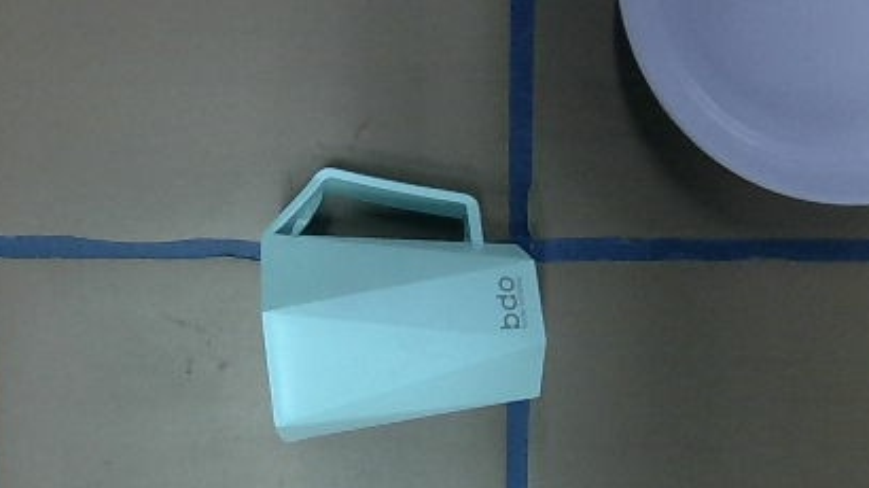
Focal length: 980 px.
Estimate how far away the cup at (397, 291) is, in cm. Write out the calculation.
True size ≈ 10.7 cm
Opposite edges: (262, 311), (537, 272)
Apparent size = √((537 − 262)² + (311 − 272)²) = 278 px
Distance from the camera = focal length × true size ÷ apparent size = 980 × 10.7 ÷ 278 = 37.7 cm
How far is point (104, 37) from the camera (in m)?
0.416
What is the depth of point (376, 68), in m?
0.419
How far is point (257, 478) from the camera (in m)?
0.449
